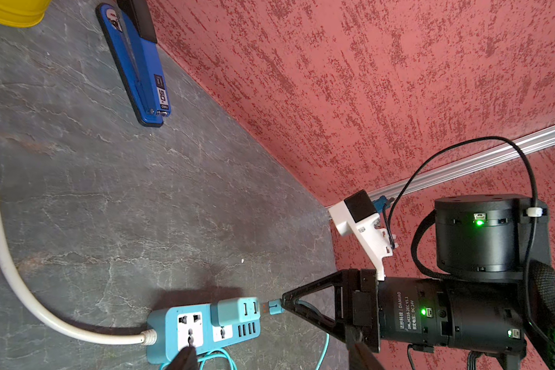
- Which side of the frame, right or left, would you cut away to lose the blue stapler near (x=126, y=22) while keeping the power strip near (x=220, y=324)?
= left
- Hooking the blue stapler near (x=126, y=22) and towing it leftward across the picture would take it which way, toward the centre or away from the centre?
= away from the centre
- In a top-to-bottom list of what's in the photo, would the blue stapler near (x=126, y=22) be placed after the power strip near (x=220, y=324)?
= no
- If the items were listed from top to bottom as they appear in the image, would the power strip near (x=220, y=324) come after the blue stapler near (x=126, y=22)?
= yes
